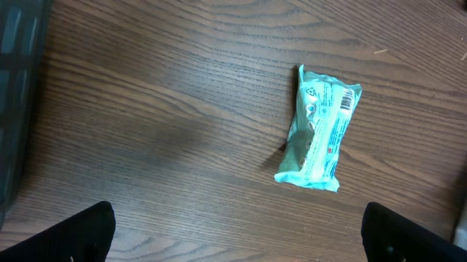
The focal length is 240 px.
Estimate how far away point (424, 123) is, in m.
0.32
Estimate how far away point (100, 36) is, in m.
0.21
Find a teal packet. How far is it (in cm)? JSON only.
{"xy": [328, 98], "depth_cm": 24.0}
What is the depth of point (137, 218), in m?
0.25
